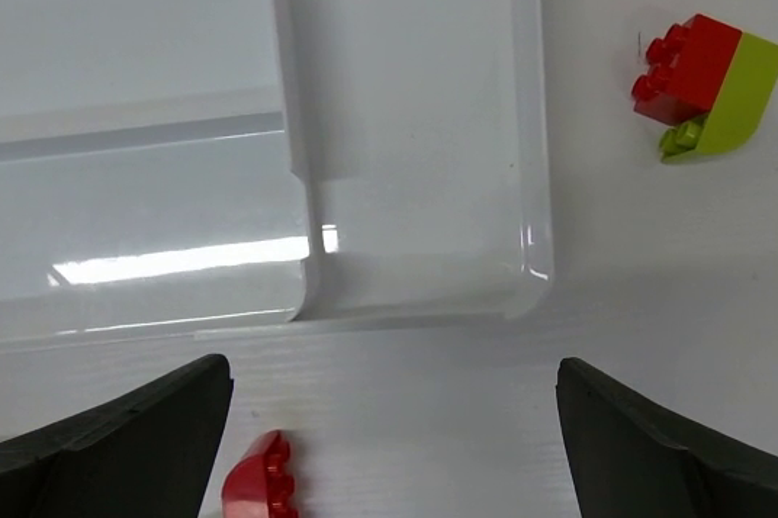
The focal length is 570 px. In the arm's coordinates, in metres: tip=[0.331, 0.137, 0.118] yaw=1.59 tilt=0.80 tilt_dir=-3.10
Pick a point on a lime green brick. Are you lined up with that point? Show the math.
Lime green brick: pixel (714, 134)
Spot straight below the gripper: (409, 322)
Offset right in the image ~ 0.118 m
Offset up in the image ~ 0.076 m
Image right, in the arm's axes = (cos(yaw), sin(yaw)) = (cos(1.59), sin(1.59)) = (-0.019, 1.000)
Image up, in the arm's axes = (-sin(yaw), cos(yaw)) = (-1.000, -0.019)
Move = offset right * image right + offset up * image up = 0.118 * (-0.019, 1.000) + 0.076 * (-1.000, -0.019) = (-0.078, 0.117) m
Target = tip + move = (0.331, 0.137) + (-0.078, 0.117) = (0.253, 0.254) m
Distance to move = sqrt((-0.078)**2 + 0.117**2) = 0.141 m
Lined up (within 0.02 m)? 0.141 >= 0.02, so no
